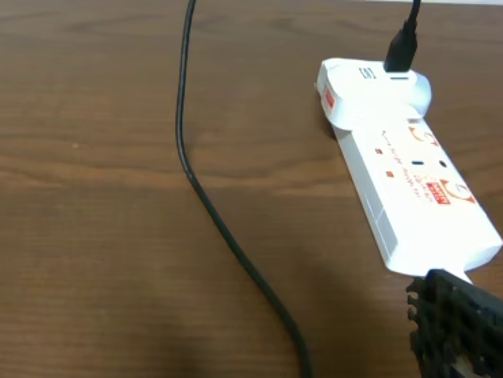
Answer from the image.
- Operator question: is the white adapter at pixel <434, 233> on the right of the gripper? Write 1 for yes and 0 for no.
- 1
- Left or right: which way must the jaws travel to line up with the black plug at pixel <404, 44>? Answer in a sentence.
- With respect to the fingers, the black plug at pixel <404, 44> is located on the right.
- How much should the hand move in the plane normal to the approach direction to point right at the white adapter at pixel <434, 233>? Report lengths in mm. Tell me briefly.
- You'd move 131 mm to the right and 64 mm down.
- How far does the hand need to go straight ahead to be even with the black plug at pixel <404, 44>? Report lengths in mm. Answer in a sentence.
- Along where the gripper points, the separation between its tips and the black plug at pixel <404, 44> is 231 mm.
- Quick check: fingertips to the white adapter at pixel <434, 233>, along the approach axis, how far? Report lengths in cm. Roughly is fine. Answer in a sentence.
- The along-axis distance from the fingertips to the white adapter at pixel <434, 233> works out to 13 cm.
